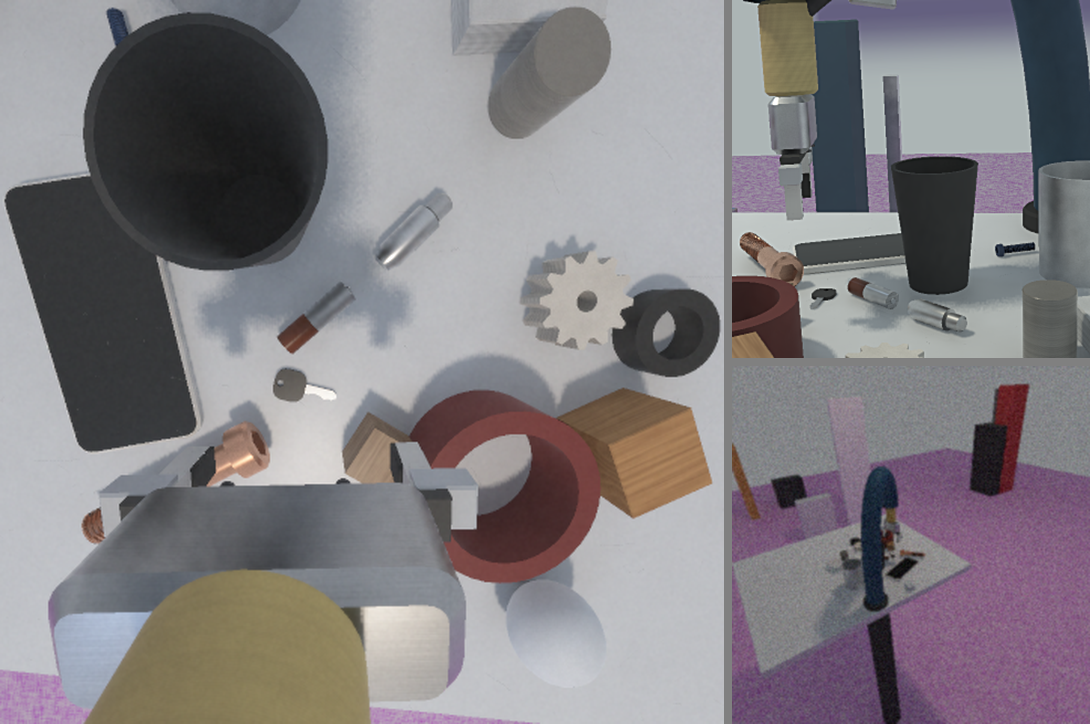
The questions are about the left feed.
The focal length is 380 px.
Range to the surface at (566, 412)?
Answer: 26.1 cm
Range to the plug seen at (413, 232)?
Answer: 21.4 cm
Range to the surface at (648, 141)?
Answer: 23.7 cm
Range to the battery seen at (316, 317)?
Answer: 21.8 cm
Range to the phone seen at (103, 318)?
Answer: 21.1 cm
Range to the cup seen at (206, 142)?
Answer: 16.6 cm
